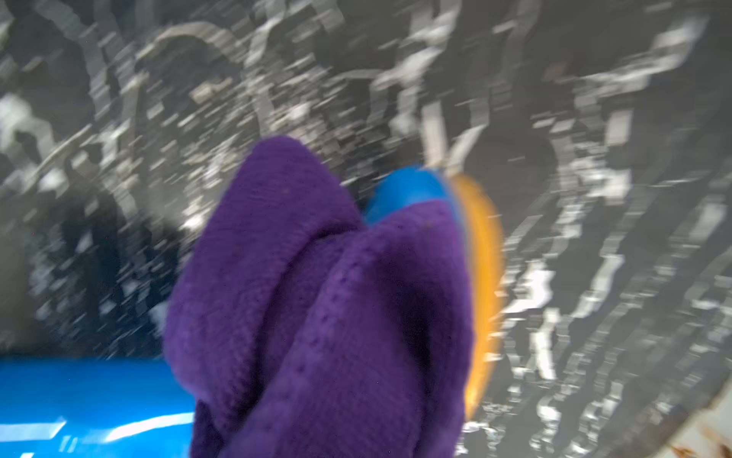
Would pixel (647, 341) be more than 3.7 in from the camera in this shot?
yes
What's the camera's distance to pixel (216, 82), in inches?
approximately 5.0 in
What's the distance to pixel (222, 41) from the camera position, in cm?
approximately 12.1 cm
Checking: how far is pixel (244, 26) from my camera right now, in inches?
approximately 4.7 in
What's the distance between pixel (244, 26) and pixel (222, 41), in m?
approximately 0.013 m
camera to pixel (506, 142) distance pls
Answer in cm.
approximately 15.3 cm
